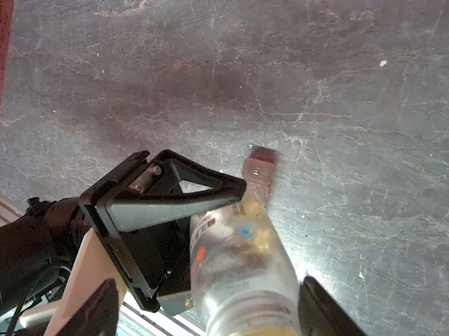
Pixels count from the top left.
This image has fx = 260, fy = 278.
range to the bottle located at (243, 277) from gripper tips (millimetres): 23
